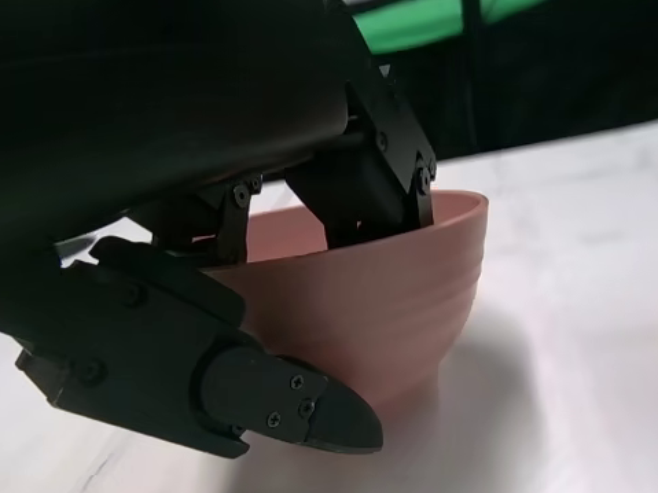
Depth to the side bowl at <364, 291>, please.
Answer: approx. 0.131 metres
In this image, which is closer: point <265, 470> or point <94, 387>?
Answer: point <94, 387>
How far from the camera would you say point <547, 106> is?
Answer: approx. 0.765 metres
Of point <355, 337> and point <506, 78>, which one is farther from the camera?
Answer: point <506, 78>
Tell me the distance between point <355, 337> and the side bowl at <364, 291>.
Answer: approx. 0.013 metres
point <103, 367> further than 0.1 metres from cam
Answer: nope
